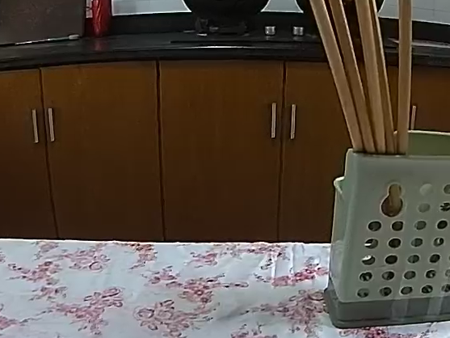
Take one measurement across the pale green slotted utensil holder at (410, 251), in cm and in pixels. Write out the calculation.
Real size ≈ 15.0 cm
Edges: (413, 322), (428, 132)
Apparent size = √((428 - 413)² + (322 - 132)²) = 191 px
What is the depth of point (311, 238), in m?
1.600
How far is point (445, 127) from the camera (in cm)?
145.9
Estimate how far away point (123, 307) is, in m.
0.386
